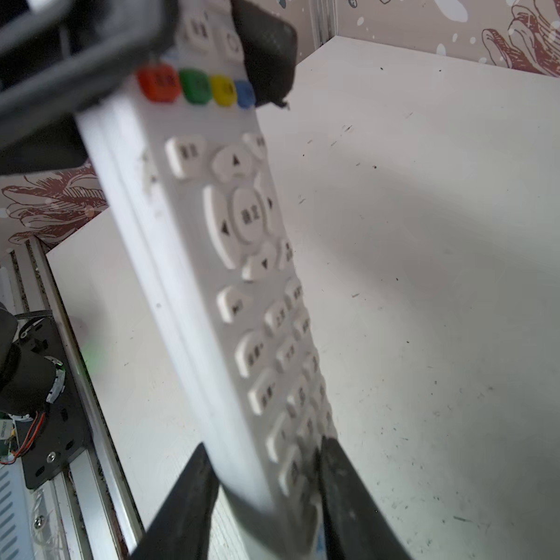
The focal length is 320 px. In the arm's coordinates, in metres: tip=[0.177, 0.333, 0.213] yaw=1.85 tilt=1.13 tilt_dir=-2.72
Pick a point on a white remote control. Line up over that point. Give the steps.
White remote control: pixel (173, 136)
Spot straight below the gripper: (263, 455)
Gap right in the image ≈ 0.004 m
Gap up in the image ≈ 0.038 m
Image right, in the arm's axes = (cos(yaw), sin(yaw)) = (cos(1.85), sin(1.85)) = (-0.276, 0.961)
Image up, in the arm's axes = (-sin(yaw), cos(yaw)) = (-0.961, -0.276)
Move = gap right × image right + gap up × image up = 0.004 × (-0.276, 0.961) + 0.038 × (-0.961, -0.276) = (-0.038, -0.007) m
Target = tip + move = (0.177, 0.333) + (-0.038, -0.007) = (0.139, 0.326) m
Length of the move = √((-0.038)² + (-0.007)²) = 0.039 m
Lined up to begin with (within 0.02 m)? 0.039 ≥ 0.02, so no
